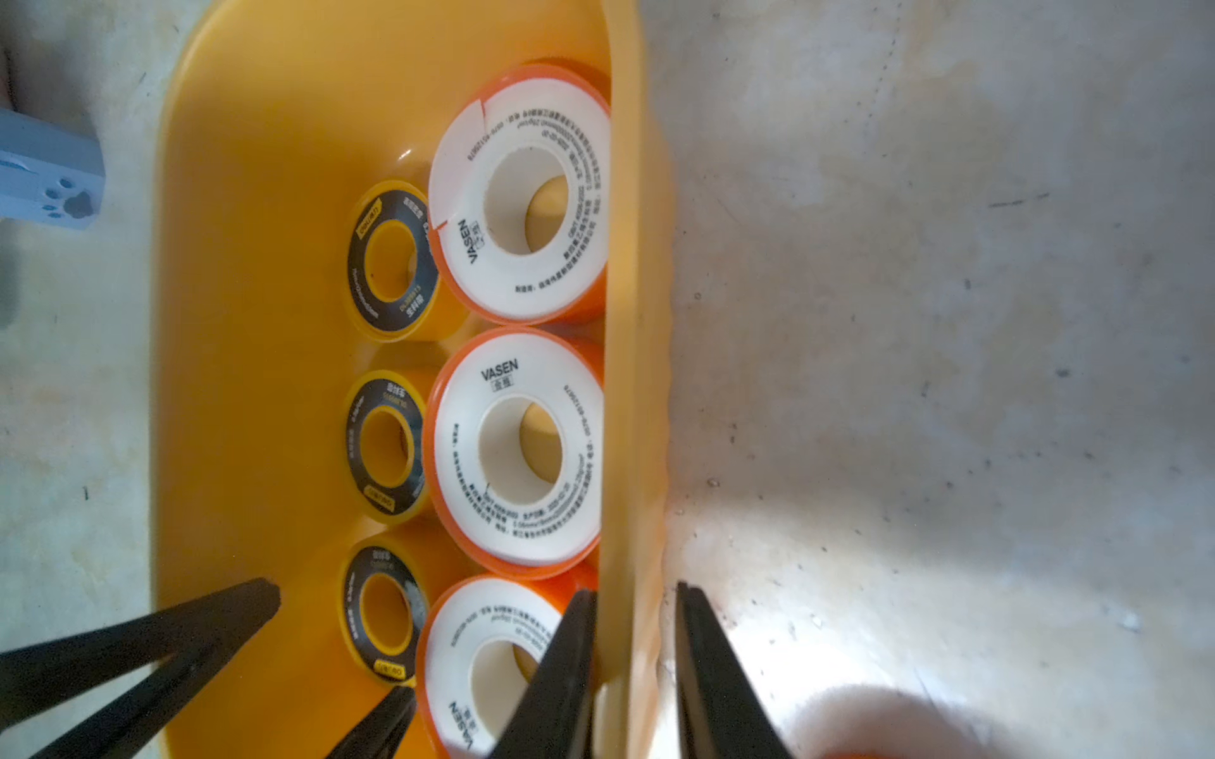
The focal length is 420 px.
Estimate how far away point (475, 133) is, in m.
0.134
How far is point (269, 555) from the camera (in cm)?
15.5
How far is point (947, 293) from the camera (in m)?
0.112
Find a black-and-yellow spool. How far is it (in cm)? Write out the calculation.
Pixel: (398, 296)
Edges: (365, 193), (419, 340)
Apparent span = √((419 - 365)² + (340 - 193)²) = 157 px
Actual span ≈ 5.9 cm
Depth = focal length · actual span / apparent span = 420 · 5.9 / 157 = 15.8 cm
